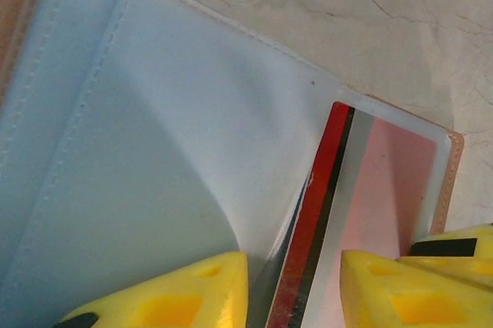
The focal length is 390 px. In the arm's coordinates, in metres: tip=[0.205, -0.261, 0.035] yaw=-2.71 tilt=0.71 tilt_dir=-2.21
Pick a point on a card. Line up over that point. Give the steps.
Card: pixel (321, 183)
Where the gripper would land: (275, 259)
Error right in the image ≈ 0.015 m
Error up in the image ≈ 0.017 m
Image right, in the arm's axes = (cos(yaw), sin(yaw)) = (cos(-2.71), sin(-2.71)) = (-0.908, -0.418)
Image up, in the arm's axes = (-sin(yaw), cos(yaw)) = (0.418, -0.908)
Move = error right × image right + error up × image up = 0.015 × (-0.908, -0.418) + 0.017 × (0.418, -0.908) = (-0.007, -0.022) m
Target = tip + move = (0.205, -0.261) + (-0.007, -0.022) = (0.198, -0.283) m
Distance to move = √((-0.007)² + (-0.022)²) = 0.023 m
Lined up to begin with (within 0.02 m)? 0.023 ≥ 0.02, so no
